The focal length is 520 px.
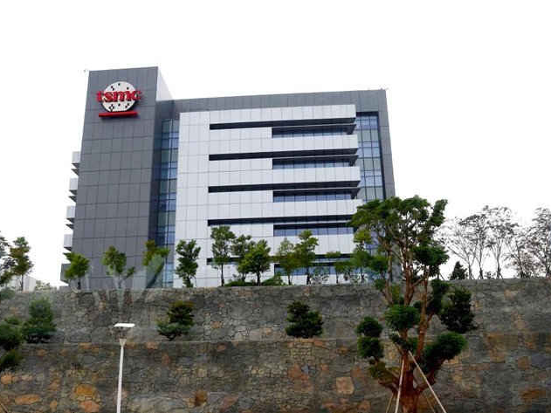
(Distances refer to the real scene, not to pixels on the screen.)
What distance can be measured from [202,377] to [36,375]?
19.2 ft

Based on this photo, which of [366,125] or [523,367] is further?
[366,125]

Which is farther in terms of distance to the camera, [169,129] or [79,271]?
[169,129]

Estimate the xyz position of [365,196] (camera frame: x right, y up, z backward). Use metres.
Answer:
(9.44, 1.10, -54.24)

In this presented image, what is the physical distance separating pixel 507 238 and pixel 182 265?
21.1m

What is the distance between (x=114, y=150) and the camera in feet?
178

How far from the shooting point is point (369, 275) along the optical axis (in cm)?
3047

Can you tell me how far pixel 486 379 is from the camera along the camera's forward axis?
17353 mm

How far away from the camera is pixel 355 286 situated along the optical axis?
73.6ft

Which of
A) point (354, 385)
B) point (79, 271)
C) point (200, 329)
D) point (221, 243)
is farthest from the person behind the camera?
point (221, 243)

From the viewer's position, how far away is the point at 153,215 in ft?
174

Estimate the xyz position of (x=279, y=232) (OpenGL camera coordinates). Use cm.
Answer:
(44, -262, -5200)

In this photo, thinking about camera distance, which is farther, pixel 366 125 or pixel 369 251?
pixel 366 125

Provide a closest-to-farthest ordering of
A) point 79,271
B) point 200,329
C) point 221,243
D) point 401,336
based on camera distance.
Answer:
point 401,336 < point 200,329 < point 79,271 < point 221,243

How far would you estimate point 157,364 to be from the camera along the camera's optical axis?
1830 centimetres

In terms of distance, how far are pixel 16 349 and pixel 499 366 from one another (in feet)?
52.5

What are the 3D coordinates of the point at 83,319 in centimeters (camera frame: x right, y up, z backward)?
(-824, -483, -2236)

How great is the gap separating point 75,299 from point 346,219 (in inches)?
1316

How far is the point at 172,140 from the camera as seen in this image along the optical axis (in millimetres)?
56792

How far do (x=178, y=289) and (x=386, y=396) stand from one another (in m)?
10.2

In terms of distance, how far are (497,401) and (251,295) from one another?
10.4m

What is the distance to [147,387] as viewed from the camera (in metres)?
17.9

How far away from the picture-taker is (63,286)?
42.0 metres
